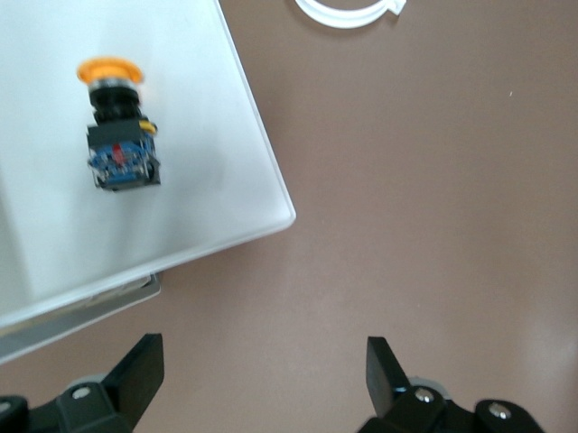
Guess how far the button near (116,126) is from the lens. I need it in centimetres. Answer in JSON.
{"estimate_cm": 21.8}
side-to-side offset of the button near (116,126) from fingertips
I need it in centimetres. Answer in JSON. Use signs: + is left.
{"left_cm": 9.8}
